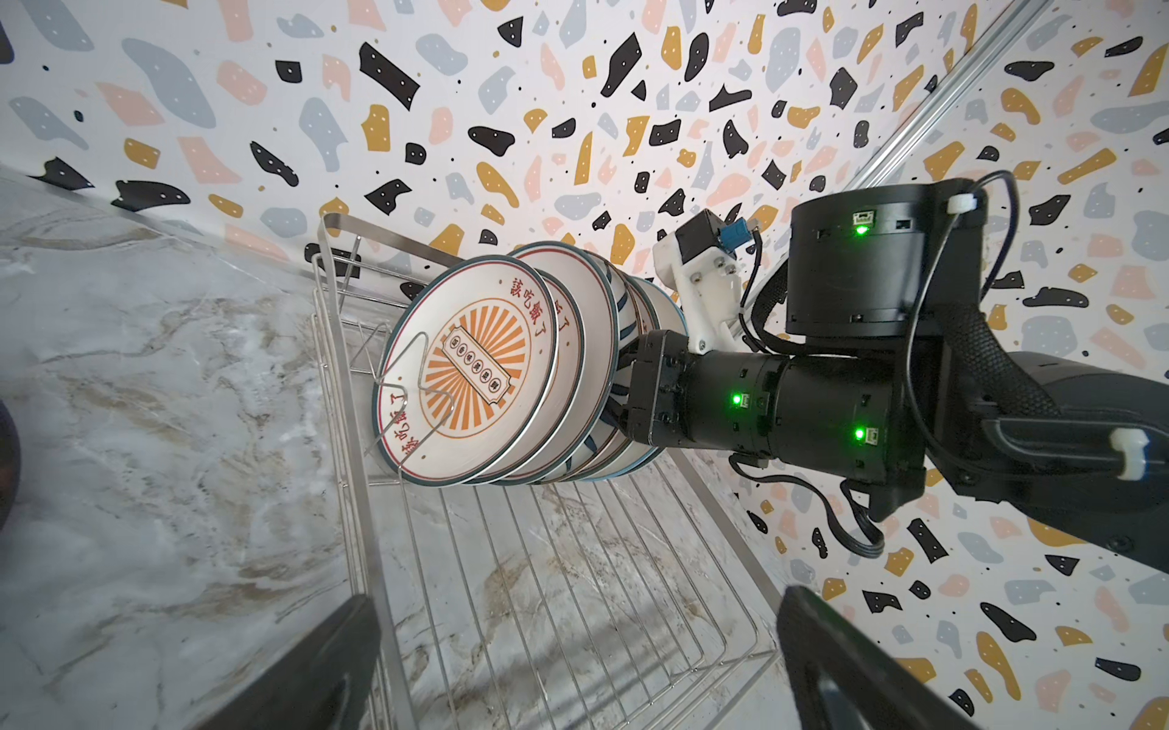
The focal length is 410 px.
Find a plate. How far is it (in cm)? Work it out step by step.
Position in the image: (469, 358)
Endpoints: (408, 479), (523, 262)
Apparent span = √((523 − 408)² + (479 − 262)²) = 246 px
Real span ≈ 18.0 cm
Distance from the camera = focal length × real span ÷ apparent span = 410 × 18.0 ÷ 246 = 30.0 cm
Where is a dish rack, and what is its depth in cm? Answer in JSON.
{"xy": [570, 604], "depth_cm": 35.0}
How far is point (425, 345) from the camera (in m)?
0.35
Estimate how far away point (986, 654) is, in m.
0.51
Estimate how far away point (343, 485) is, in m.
0.30
